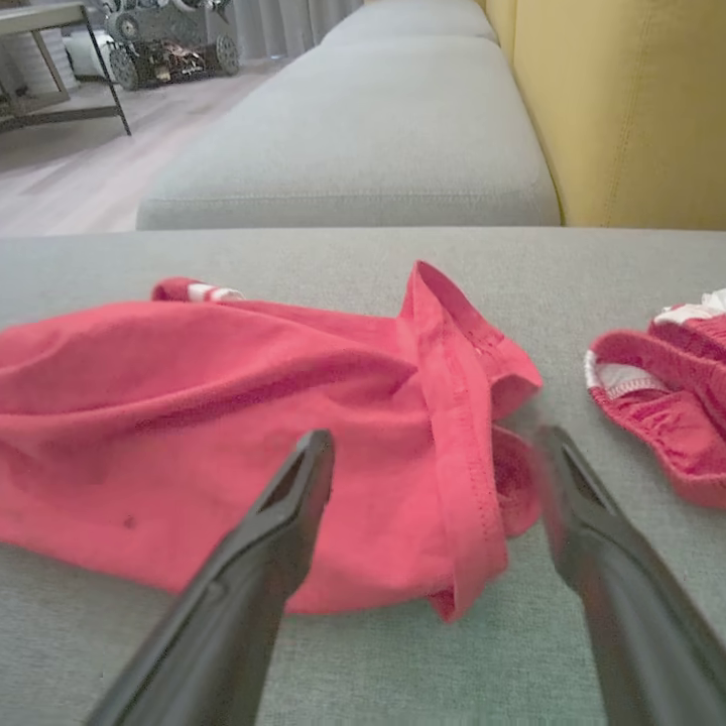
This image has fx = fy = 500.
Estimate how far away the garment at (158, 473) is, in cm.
20.9
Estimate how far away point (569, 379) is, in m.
0.270
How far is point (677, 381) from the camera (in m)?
0.241
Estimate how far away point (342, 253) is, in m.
0.393
